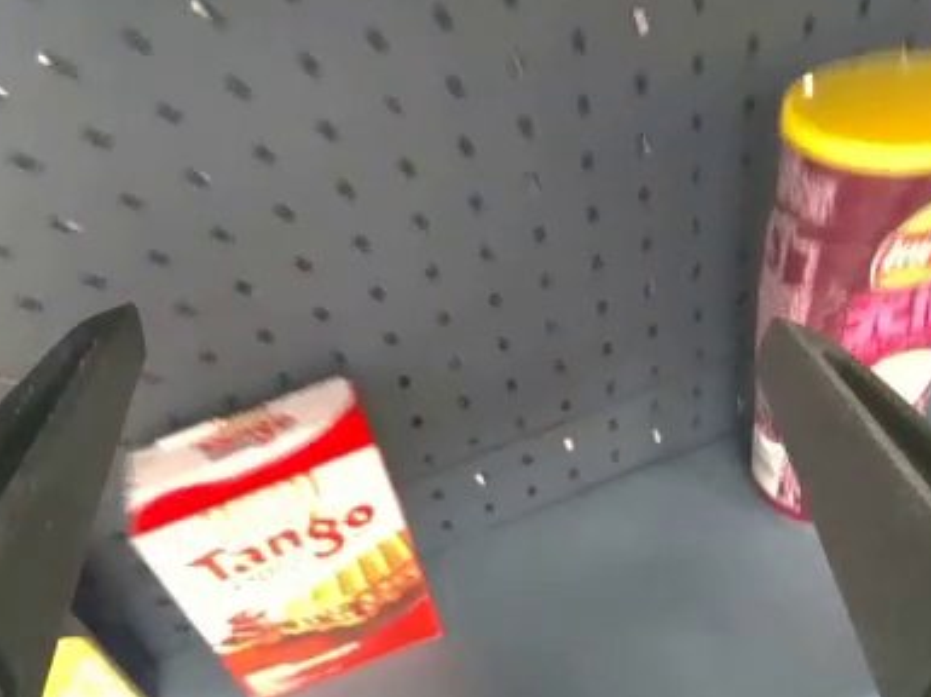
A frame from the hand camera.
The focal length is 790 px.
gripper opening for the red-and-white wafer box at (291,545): 4 inches
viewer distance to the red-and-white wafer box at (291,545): 13 inches
